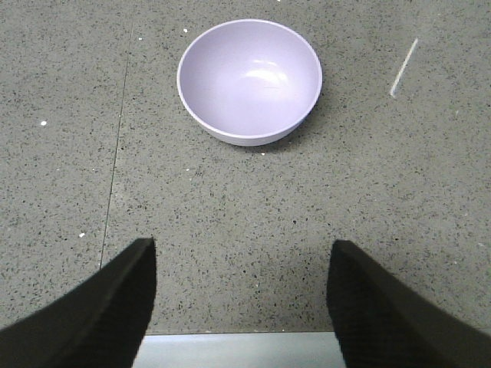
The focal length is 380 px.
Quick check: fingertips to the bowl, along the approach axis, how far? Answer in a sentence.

The axial distance from the jaws to the bowl is 12.1 inches.

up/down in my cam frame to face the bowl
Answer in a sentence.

For the fingers to point right at the bowl, the wrist-cam view says move up.

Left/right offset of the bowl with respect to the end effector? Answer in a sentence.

Centering the tool tip on the bowl calls for a sideways translation of 0.3 inches to the right.

